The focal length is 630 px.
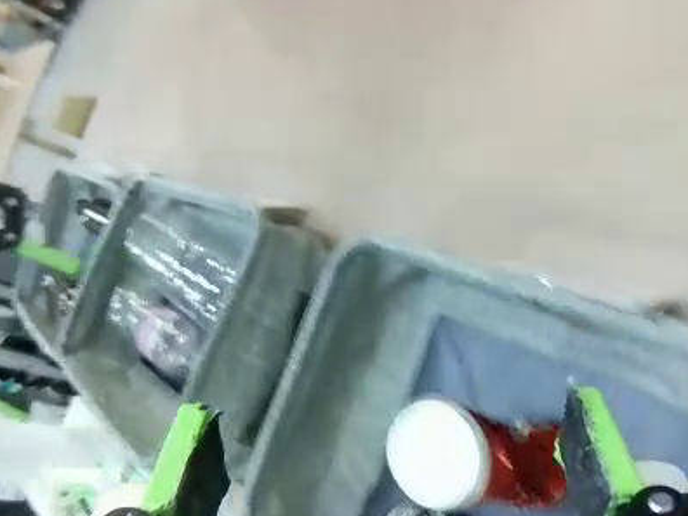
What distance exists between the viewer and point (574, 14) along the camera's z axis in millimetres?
435

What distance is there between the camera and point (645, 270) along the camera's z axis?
354mm

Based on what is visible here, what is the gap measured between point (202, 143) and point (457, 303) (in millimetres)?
441

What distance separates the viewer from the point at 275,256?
1.553 feet

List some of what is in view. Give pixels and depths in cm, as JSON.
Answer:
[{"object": "red can", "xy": [473, 456], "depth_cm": 26.3}, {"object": "basket", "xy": [353, 317], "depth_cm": 43.4}]

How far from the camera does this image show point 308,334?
15.91 inches

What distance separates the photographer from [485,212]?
0.446m

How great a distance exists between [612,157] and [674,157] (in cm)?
4.4

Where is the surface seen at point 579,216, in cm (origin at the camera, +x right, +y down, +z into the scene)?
(15.4, -2.7, 39.4)

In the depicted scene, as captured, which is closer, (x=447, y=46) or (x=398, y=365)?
(x=398, y=365)

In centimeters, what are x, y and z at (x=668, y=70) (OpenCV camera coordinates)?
(21.6, -12.5, 37.2)

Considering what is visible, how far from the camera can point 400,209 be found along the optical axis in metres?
0.503

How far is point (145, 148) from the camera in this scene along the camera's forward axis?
0.855 meters

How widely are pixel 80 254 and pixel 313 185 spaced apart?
1.612 feet

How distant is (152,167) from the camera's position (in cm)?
82.1

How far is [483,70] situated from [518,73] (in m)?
0.034

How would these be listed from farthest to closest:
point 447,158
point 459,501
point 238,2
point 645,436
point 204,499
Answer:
point 238,2
point 447,158
point 645,436
point 459,501
point 204,499

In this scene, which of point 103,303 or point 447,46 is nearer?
point 447,46
